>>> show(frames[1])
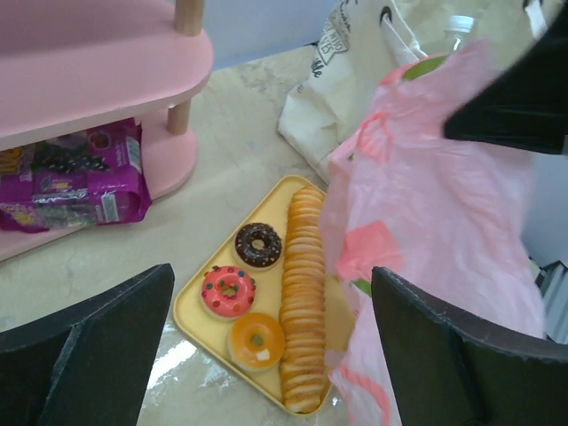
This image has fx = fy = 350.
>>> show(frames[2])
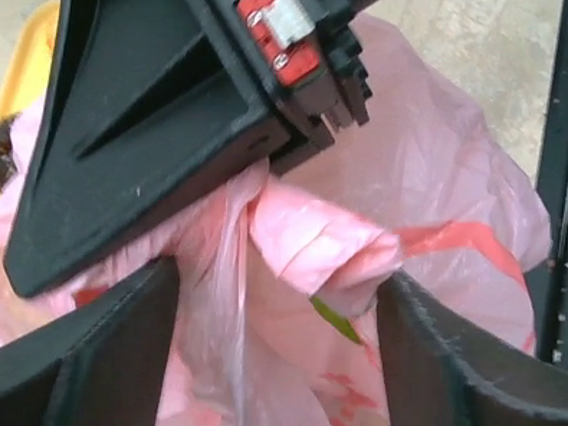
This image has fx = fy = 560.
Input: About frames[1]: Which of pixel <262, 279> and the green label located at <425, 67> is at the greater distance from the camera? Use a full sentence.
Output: Between pixel <262, 279> and the green label located at <425, 67>, the one lying at greater depth is pixel <262, 279>.
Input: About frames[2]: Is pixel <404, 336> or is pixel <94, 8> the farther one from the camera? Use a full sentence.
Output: Given pixel <404, 336> and pixel <94, 8>, the farther one from the lens is pixel <94, 8>.
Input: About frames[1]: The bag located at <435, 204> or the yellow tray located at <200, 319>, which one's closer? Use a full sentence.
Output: For the yellow tray located at <200, 319> versus the bag located at <435, 204>, closer to the camera is the bag.
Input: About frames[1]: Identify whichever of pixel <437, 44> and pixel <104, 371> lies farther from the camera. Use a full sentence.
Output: Ranking pixel <437, 44> and pixel <104, 371> by depth, the farther comes out as pixel <437, 44>.
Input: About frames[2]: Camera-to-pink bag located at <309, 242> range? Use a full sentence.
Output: The camera sees the pink bag located at <309, 242> at a depth of 12.0 cm.
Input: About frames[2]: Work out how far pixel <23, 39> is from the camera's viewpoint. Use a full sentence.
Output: In camera coordinates, pixel <23, 39> has a depth of 48.2 cm.
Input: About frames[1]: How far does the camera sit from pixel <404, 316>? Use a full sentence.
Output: The distance from the camera to pixel <404, 316> comes out to 10.7 cm.
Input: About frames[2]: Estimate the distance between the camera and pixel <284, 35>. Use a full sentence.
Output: The camera sees pixel <284, 35> at a depth of 10.0 cm.
